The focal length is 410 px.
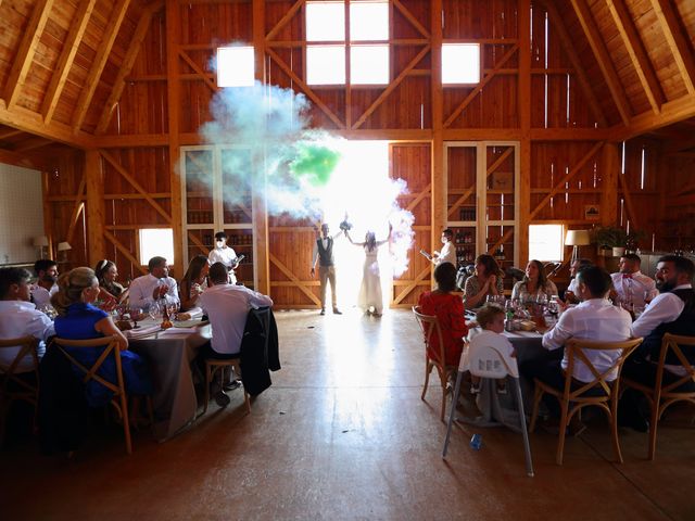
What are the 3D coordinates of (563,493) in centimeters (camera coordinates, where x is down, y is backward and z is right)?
(147, -262, 136)

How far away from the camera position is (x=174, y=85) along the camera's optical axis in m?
9.16

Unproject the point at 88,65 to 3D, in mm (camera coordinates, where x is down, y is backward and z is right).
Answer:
(-3941, -8375, -5236)

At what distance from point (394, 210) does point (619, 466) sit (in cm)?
719

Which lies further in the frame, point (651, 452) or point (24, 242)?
point (24, 242)

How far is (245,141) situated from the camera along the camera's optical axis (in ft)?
29.8

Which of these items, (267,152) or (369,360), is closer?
(369,360)

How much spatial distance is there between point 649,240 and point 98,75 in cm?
1266

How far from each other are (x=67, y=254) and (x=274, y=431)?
899 cm

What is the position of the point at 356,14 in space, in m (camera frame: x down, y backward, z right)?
(-5.42, -9.13, 0.20)

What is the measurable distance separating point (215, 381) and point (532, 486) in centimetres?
306

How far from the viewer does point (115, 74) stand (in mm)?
9250

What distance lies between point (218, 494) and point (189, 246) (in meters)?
7.68

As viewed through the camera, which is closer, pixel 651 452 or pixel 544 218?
pixel 651 452

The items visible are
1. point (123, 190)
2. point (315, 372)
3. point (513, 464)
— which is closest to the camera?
point (513, 464)

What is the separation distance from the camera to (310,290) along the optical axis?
31.8 ft

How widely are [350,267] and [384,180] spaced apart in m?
3.97

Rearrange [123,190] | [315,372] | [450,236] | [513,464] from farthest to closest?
[123,190]
[450,236]
[315,372]
[513,464]

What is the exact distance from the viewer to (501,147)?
9.34m

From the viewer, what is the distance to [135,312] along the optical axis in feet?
12.4

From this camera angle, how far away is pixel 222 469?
9.66 ft

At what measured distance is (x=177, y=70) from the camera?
9.18 meters

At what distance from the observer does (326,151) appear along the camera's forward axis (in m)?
9.32
